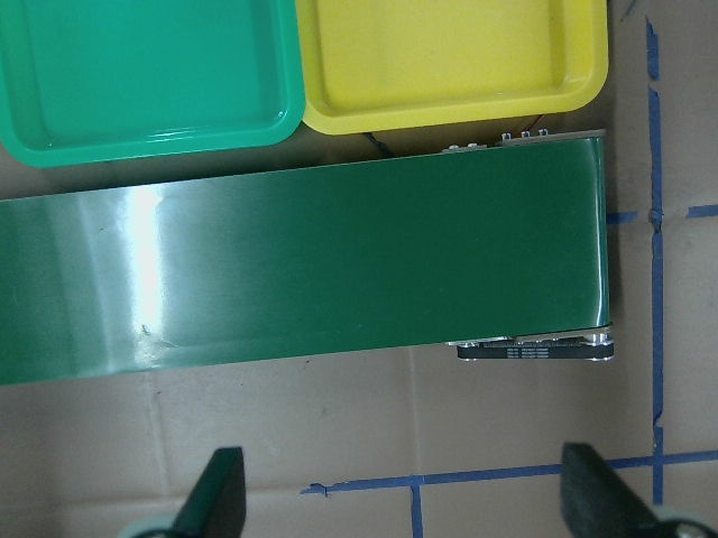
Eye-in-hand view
Quick one: how much further out is pixel (644, 429) than pixel (252, 129)? Round it.
About 7 cm.

Using depth, how far is pixel (281, 149) from pixel (609, 100)? Round it.
I get 30 cm.

Tell me the distance from the viewpoint to pixel (609, 100). Round it.
46 cm from the camera.

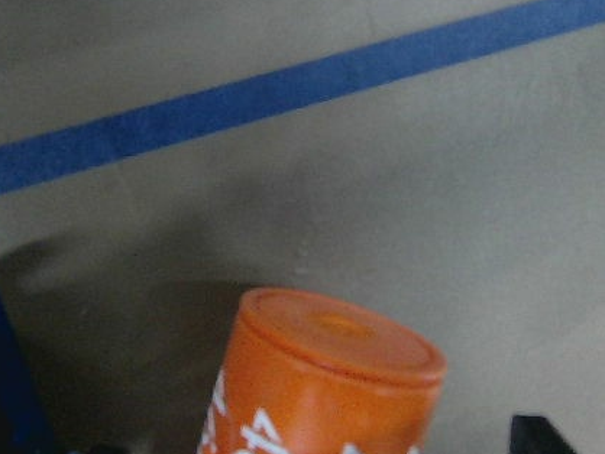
Using depth, how far is pixel (213, 359) from pixel (70, 133)? Round it.
I get 6 cm.

Tell me the distance from the viewpoint to pixel (213, 359). Round it.
17 cm from the camera.

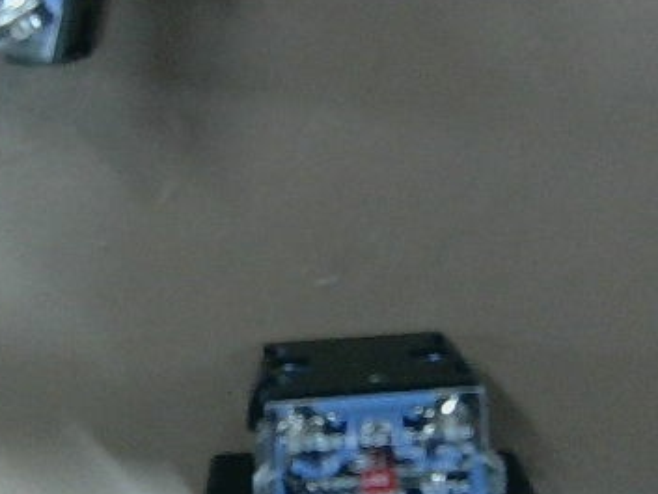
Using depth, how far is pixel (107, 480) from pixel (390, 0)? Round it.
I get 10 cm.

Tell me the distance from the viewpoint to pixel (114, 23). Round it.
14 cm from the camera.

